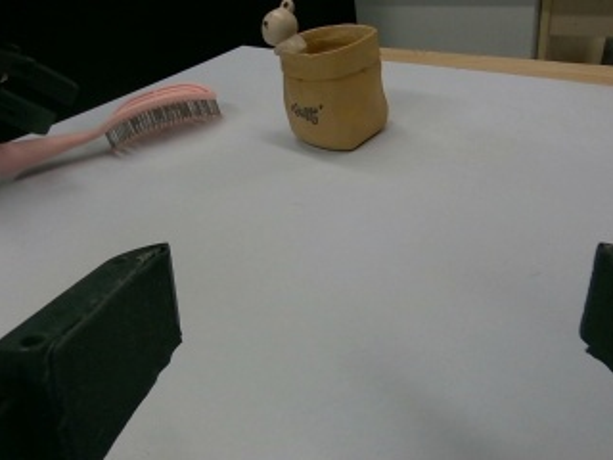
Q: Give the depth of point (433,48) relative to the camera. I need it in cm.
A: 147.5 cm
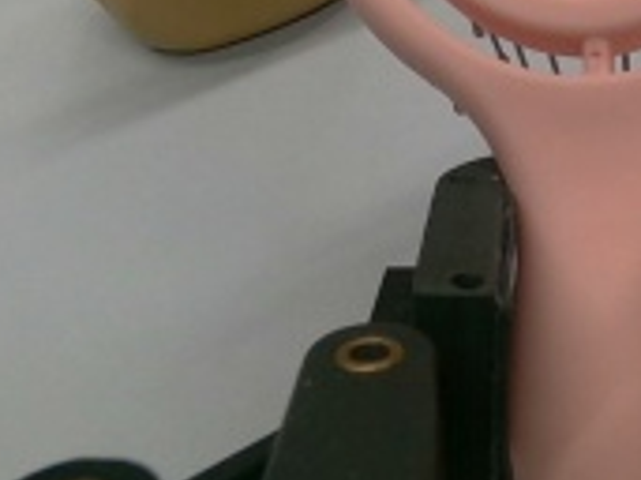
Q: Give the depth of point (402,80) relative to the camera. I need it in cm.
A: 22.8 cm
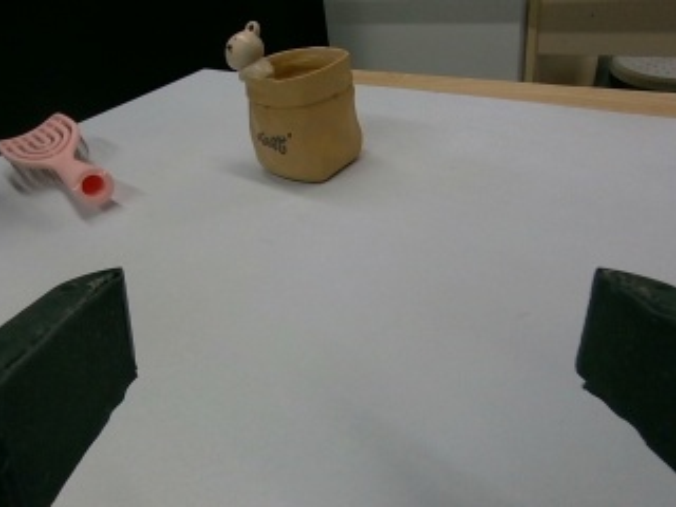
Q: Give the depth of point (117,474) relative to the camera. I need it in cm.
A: 17.2 cm
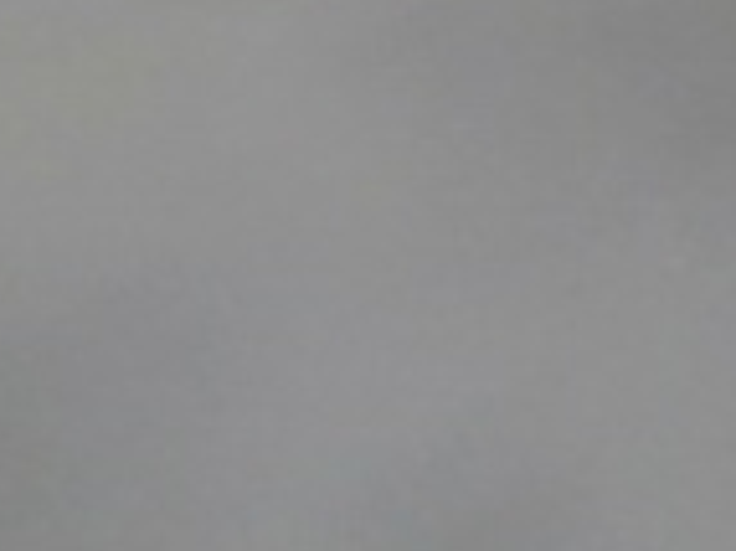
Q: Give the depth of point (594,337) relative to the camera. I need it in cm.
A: 19.7 cm
